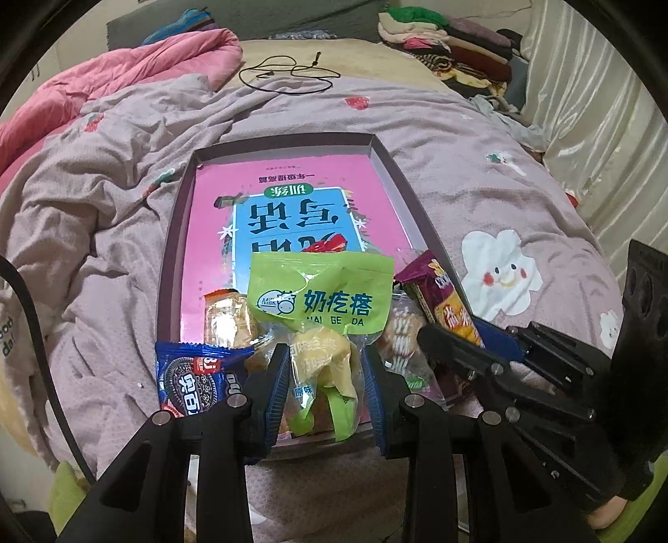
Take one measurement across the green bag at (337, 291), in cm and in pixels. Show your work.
Actual size: about 7.6 cm
Endpoints: (248, 283), (391, 296)
Apparent size = sqrt((391 - 248)^2 + (296 - 283)^2) = 144 px
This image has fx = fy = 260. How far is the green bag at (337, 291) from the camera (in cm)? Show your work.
Depth = focal length * actual size / apparent size = 260 * 7.6 / 144 = 13.7 cm
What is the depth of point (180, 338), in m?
0.172
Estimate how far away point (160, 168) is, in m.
0.245
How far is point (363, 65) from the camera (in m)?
0.650
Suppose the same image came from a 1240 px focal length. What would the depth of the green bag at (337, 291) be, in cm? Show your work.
Depth = focal length * actual size / apparent size = 1240 * 7.6 / 144 = 65.4 cm
